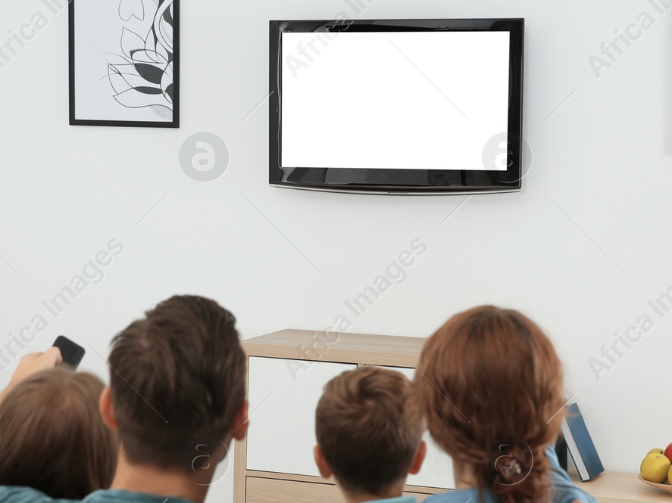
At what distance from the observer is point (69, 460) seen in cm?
139

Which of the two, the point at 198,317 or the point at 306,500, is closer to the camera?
the point at 198,317

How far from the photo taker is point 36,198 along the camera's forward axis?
3970 millimetres

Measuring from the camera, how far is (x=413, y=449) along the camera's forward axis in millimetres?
1529

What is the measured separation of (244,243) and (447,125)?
87 cm

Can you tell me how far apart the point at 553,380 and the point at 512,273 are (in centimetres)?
222

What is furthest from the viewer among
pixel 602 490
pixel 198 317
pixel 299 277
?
pixel 299 277

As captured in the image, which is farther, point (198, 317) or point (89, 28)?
point (89, 28)

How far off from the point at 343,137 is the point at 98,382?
218cm

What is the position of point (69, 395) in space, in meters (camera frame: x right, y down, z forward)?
(-0.37, 0.20, 1.40)

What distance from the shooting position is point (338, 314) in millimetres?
3630

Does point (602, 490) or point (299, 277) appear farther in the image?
point (299, 277)

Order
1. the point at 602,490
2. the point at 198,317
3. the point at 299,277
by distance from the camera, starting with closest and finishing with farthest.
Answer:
the point at 198,317, the point at 602,490, the point at 299,277

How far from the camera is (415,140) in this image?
3472 mm

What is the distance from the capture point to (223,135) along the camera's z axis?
148 inches

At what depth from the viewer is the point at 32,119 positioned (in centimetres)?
396

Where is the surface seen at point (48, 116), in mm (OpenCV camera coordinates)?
(-1112, -519, 3946)

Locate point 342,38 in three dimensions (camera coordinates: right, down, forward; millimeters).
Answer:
(22, -733, 3517)

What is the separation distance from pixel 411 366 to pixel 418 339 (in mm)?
436

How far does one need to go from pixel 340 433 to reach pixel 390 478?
0.34ft

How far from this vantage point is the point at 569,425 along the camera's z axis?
318 centimetres

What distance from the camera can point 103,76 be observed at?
152 inches

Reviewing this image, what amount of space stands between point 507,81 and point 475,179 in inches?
13.4
